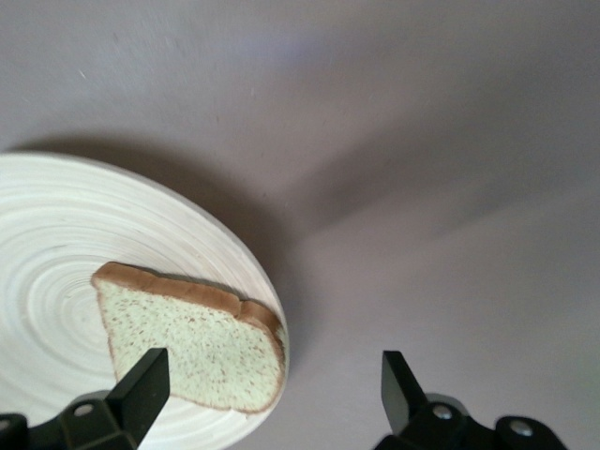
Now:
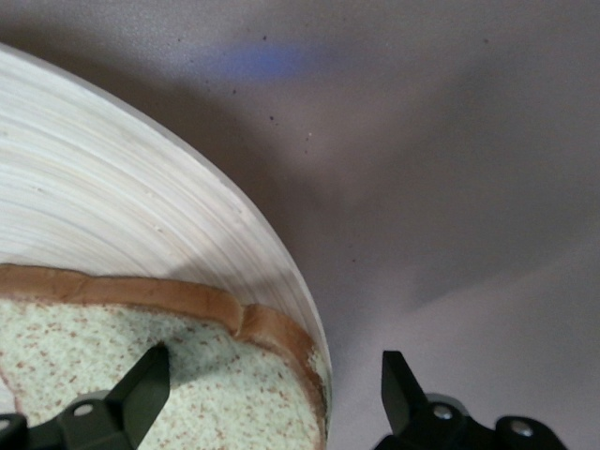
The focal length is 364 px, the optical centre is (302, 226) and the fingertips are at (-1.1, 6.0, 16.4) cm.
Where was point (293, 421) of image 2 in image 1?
[266, 365]
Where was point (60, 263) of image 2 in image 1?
[141, 266]
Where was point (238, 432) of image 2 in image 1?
[234, 372]
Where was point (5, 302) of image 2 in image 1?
[112, 285]
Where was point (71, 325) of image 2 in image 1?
[144, 303]
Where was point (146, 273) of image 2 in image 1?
[187, 276]
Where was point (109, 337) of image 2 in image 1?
[164, 312]
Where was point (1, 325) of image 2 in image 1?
[108, 296]
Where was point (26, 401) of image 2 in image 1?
[114, 340]
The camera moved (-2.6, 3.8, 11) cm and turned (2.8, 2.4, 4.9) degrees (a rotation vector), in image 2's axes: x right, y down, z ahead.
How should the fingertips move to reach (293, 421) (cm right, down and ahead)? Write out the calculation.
Match in image 1: (266, 365)
Lens distortion: small
Corrected for the turn = (266, 365) rotated by (-2.8, -2.4, -4.9) degrees = (263, 390)
Parallax in y = 390 − 421 = -31 px
Pixels from centre = 390 − 226 = 164 px
Depth = (focal length × move down − pixels from centre × move ahead) ÷ parallax = (364 × 3.8 − 164 × 11) ÷ (-31) = (1383.2 − 1804) ÷ (-31) = -420.8 ÷ (-31) = 13.6 cm
Right of the camera = (x − centre x) × depth ÷ focal length = (293 − 302) × 13.6 ÷ 364 = -0.3 cm
Down from the camera = (y − centre y) × depth ÷ focal length = (421 − 226) × 13.6 ÷ 364 = 7.3 cm
From the fingertips = (right, down, depth) − fingertips = (-0.3, 7.3, 13.6) − (-1.1, 6.0, 16.4) = (0.8, 1.3, -2.8) cm
Between the fingers? maybe
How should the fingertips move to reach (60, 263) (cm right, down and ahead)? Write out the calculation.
Match in image 1: (141, 266)
Lens distortion: small
Corrected for the turn = (141, 266) rotated by (-2.8, -2.4, -4.9) degrees = (126, 300)
Parallax in x = 126 − 60 = 66 px
Pixels from centre = 126 − 302 = -176 px
Depth = (focal length × move right − pixels from centre × move ahead) ÷ parallax = (364 × (-2.6) − (-176) × 11) ÷ 66 = (-946.4 − (-1936)) ÷ 66 = 989.6 ÷ 66 = 15.0 cm
Right of the camera ≈ -10.1 cm
Down from the camera ≈ 1.6 cm
From the fingertips = (right, down, depth) − fingertips = (-10.1, 1.6, 15.0) − (-1.1, 6.0, 16.4) = (-9.0, -4.4, -1.4) cm
Between the fingers? no
